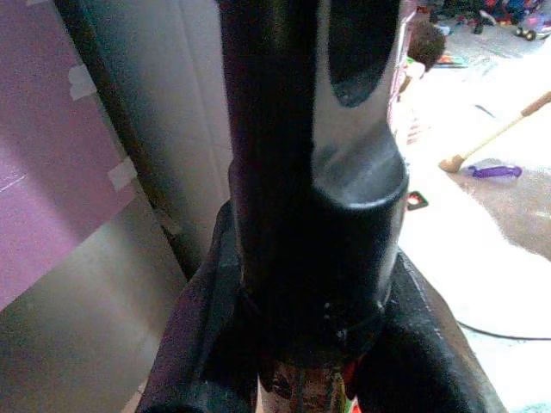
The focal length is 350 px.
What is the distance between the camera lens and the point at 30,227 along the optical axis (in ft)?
1.333

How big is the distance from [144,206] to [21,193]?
19.6 cm

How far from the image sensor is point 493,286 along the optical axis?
34.42 inches

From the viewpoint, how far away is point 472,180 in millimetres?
1158

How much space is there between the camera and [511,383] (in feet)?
2.361

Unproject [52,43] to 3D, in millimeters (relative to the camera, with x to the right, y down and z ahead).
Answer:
(-249, -178, 384)

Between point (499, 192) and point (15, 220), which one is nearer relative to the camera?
point (15, 220)

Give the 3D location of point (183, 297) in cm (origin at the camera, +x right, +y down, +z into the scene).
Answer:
(-1.8, 1.7, 6.6)

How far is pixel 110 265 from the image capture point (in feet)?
1.763

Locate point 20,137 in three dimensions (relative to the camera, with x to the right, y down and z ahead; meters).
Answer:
(-0.278, -0.073, 0.375)

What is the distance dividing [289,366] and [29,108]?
0.436m

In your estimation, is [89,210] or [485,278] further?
[485,278]

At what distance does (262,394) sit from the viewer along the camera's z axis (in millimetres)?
74

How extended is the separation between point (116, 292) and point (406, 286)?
593 millimetres

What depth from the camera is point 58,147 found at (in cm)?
41.4

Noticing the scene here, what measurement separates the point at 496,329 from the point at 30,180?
92.9 centimetres

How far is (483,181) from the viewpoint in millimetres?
1154

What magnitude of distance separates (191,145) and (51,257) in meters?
0.257

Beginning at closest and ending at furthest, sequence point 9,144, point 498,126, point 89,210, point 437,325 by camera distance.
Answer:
point 437,325
point 9,144
point 89,210
point 498,126

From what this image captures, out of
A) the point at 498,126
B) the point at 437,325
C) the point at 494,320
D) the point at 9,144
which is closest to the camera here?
the point at 437,325

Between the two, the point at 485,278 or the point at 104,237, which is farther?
the point at 485,278

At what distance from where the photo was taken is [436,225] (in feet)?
3.381

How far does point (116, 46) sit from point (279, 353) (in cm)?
56.2
